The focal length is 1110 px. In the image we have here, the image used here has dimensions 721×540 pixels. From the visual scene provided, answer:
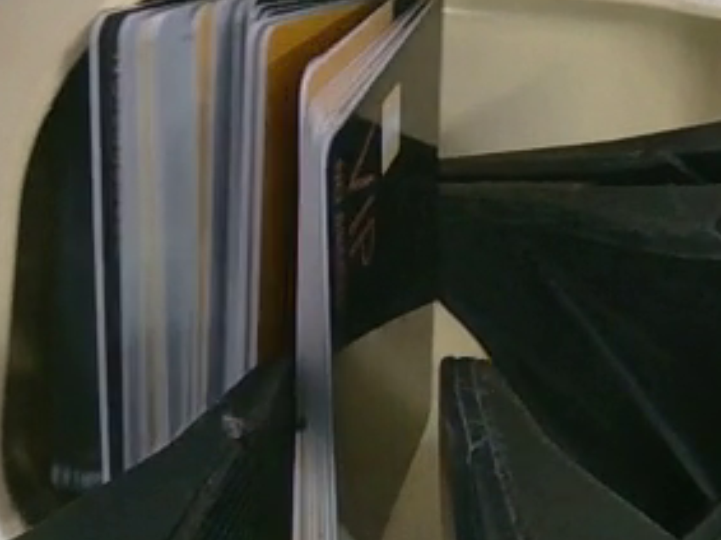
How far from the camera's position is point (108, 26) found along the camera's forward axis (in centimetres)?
12.7

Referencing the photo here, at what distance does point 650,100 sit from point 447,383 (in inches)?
5.39

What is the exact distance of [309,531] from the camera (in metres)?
0.143

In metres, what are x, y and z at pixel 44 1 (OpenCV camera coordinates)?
(-0.040, -0.034, 0.141)

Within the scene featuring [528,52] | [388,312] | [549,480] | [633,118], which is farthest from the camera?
[633,118]

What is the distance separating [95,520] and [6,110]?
6.1cm

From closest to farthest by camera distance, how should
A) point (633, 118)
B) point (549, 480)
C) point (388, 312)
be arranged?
point (549, 480)
point (388, 312)
point (633, 118)

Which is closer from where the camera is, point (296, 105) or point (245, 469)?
point (245, 469)

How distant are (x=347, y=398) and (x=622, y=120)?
0.409ft

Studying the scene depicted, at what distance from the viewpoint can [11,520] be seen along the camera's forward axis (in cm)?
14.4

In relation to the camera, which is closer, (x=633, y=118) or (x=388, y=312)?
(x=388, y=312)

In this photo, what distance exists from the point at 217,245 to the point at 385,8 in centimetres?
4.2

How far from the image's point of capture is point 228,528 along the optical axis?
0.097 meters

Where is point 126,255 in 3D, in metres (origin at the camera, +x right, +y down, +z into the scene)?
(-0.028, -0.002, 0.136)

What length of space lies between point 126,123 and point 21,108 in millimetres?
12

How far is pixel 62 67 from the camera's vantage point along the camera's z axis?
0.419 feet

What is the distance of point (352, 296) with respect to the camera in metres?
0.143

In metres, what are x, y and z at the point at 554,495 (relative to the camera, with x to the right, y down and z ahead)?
(0.017, 0.019, 0.095)

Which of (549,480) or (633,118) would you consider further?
(633,118)

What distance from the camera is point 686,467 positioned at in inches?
6.61

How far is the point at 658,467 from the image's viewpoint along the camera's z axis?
0.571 feet

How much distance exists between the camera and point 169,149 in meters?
0.132

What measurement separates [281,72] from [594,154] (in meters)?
0.067
